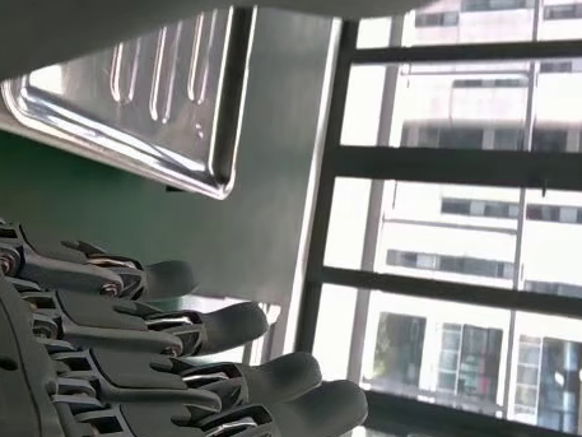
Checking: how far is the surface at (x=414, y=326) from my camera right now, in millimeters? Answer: 2526 millimeters
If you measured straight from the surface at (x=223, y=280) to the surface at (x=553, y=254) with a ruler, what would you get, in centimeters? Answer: 213.7 centimeters
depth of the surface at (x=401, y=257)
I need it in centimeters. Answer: 261.6 centimeters
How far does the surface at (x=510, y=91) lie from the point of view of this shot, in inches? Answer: 101.2 inches
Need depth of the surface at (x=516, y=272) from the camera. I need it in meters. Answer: 2.434 meters
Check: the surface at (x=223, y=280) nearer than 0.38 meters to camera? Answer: no
